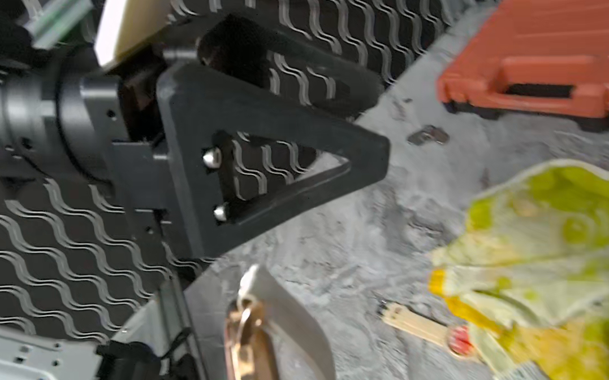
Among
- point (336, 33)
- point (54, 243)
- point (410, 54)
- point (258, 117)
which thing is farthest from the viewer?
point (410, 54)

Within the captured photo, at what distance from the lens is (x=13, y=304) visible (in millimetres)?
606

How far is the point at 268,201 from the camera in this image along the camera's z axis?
0.149 metres

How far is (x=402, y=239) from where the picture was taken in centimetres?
46.7

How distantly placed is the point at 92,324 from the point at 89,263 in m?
0.121

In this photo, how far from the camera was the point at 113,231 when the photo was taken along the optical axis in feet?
2.118

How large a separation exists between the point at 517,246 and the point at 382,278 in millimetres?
147

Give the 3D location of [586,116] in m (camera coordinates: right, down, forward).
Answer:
(0.290, -0.068, 0.406)

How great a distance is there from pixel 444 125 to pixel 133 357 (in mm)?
491

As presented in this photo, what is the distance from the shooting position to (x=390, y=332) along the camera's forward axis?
39.4 cm

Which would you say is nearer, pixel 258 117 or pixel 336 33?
pixel 258 117

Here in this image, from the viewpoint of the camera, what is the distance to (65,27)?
0.515 meters

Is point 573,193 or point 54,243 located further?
point 54,243

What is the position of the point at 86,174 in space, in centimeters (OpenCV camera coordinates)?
(-9.8, -0.6, 16.9)

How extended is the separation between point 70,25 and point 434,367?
1.919ft

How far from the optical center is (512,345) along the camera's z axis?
31.7 centimetres

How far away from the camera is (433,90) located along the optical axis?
632 millimetres

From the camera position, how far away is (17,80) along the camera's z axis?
0.161 metres

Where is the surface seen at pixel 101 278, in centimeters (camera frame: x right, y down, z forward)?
(-36.5, 14.9, 66.0)

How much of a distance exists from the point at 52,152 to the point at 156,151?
64 mm

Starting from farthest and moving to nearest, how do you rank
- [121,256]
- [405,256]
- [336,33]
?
[336,33]
[121,256]
[405,256]

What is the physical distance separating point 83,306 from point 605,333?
0.738 m

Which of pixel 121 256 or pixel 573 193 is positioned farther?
pixel 121 256
